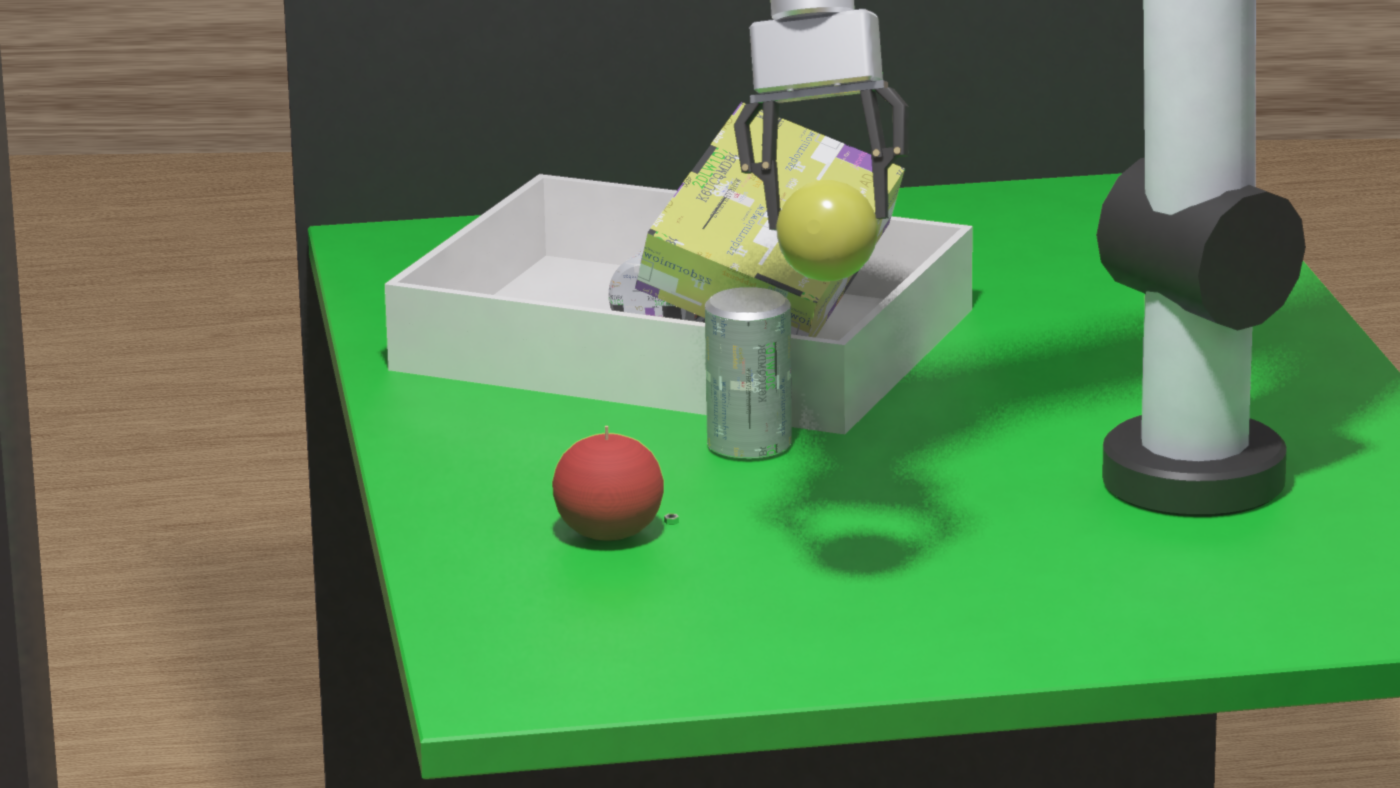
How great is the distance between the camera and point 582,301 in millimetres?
3638

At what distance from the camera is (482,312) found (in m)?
3.447

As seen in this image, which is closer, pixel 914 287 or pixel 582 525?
pixel 582 525

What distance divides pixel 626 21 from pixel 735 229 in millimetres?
478

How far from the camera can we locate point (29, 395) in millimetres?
5924

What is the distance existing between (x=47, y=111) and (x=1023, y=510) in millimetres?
3948

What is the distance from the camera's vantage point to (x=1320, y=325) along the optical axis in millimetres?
3565

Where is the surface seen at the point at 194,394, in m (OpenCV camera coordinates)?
(-0.700, 0.001, 5.917)

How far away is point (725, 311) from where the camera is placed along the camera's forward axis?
326.7 centimetres

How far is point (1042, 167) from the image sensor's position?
393.0 cm

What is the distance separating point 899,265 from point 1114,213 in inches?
18.08

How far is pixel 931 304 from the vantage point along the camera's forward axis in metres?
3.511

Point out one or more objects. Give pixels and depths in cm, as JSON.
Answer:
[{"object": "can", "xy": [748, 373], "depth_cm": 327.5}]

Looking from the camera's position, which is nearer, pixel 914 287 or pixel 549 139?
pixel 914 287

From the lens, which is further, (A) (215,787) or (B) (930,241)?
(A) (215,787)

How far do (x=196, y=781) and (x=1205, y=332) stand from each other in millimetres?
1949

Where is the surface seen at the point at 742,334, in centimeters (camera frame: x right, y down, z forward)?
(3.2, -4.5, 326.4)

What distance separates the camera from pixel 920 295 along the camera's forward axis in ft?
11.425
